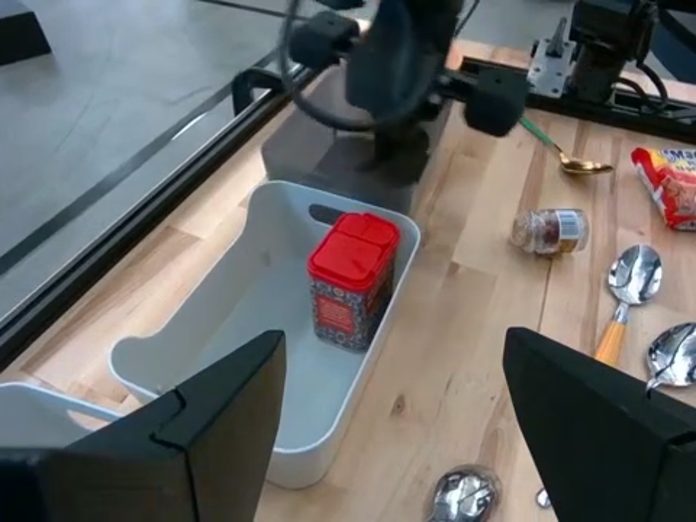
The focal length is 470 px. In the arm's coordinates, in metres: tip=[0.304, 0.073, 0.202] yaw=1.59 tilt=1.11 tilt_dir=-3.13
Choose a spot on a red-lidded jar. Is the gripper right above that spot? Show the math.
Red-lidded jar: at (351, 279)
Where the gripper would land: below the picture
Error right in the picture ~ -0.010 m
Error up in the picture ~ 0.141 m
Picture right, in the arm's axes = (cos(yaw), sin(yaw)) = (cos(1.59), sin(1.59)) = (-0.019, 1.000)
Picture up, in the arm's axes = (-sin(yaw), cos(yaw)) = (-1.000, -0.019)
Move = error right * picture right + error up * picture up = -0.010 * (-0.019, 1.000) + 0.141 * (-1.000, -0.019) = (-0.141, -0.013) m
New position = tip + move = (0.304, 0.073) + (-0.141, -0.013) = (0.163, 0.060) m
Distance to move = sqrt((-0.141)**2 + (-0.013)**2) = 0.142 m
Lined up (within 0.02 m)? 0.142 >= 0.02, so no
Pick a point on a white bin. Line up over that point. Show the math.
White bin: at (258, 248)
Where the gripper would land: below the picture
Error right in the picture ~ -0.089 m
Error up in the picture ~ 0.223 m
Picture right, in the arm's axes = (cos(yaw), sin(yaw)) = (cos(1.59), sin(1.59)) = (-0.019, 1.000)
Picture up, in the arm's axes = (-sin(yaw), cos(yaw)) = (-1.000, -0.019)
Move = error right * picture right + error up * picture up = -0.089 * (-0.019, 1.000) + 0.223 * (-1.000, -0.019) = (-0.221, -0.093) m
New position = tip + move = (0.304, 0.073) + (-0.221, -0.093) = (0.083, -0.020) m
Distance to move = sqrt((-0.221)**2 + (-0.093)**2) = 0.240 m
Lined up already (within 0.02 m)? 0.240 >= 0.02, so no
